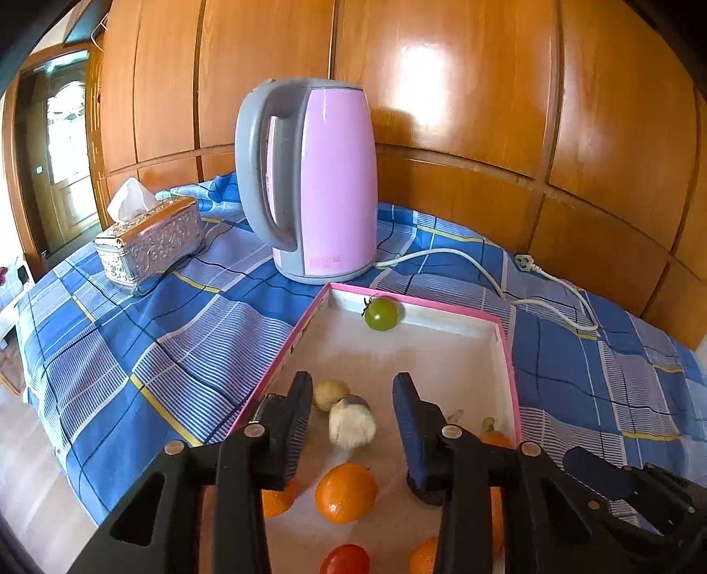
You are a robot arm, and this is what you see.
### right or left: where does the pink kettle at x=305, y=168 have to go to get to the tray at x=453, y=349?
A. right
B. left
A

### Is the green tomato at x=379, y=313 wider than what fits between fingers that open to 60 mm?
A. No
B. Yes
A

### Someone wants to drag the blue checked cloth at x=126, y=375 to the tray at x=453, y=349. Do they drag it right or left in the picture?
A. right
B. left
A

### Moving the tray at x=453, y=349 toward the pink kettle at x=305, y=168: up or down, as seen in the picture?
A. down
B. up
B

